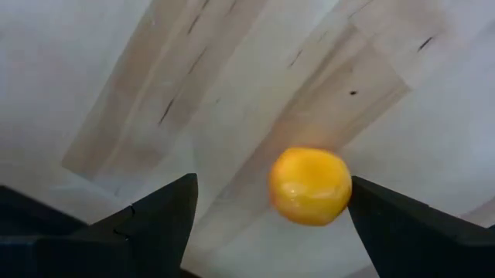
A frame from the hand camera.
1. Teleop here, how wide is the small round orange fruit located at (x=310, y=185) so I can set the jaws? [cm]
3.1 centimetres
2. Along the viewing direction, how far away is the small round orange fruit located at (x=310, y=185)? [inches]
3.6 inches
